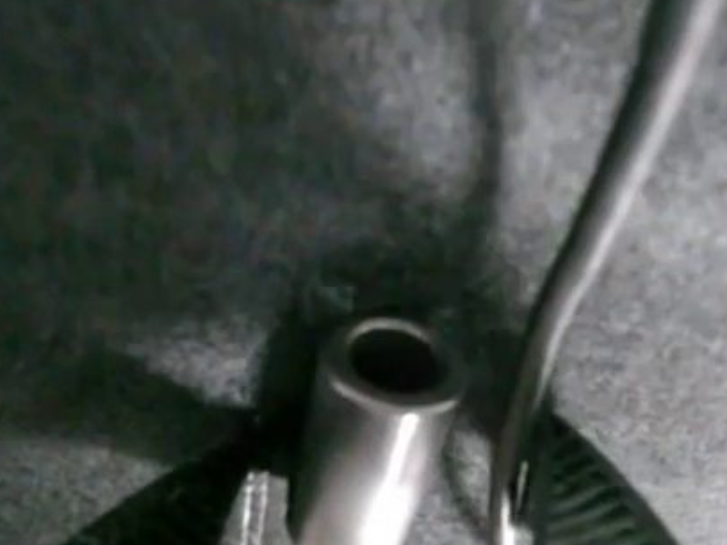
How far back from the lens is pixel [0, 2]? Answer: 0.086 metres
whether pixel [289, 25] is farther from the viewer than pixel [348, 467] Answer: No
Pixel [27, 57] or pixel [29, 421]: which one is farther away from the camera? Answer: Pixel [29, 421]
How far do you reckon pixel [86, 100] is from pixel [0, 2]? Answer: 0.013 metres
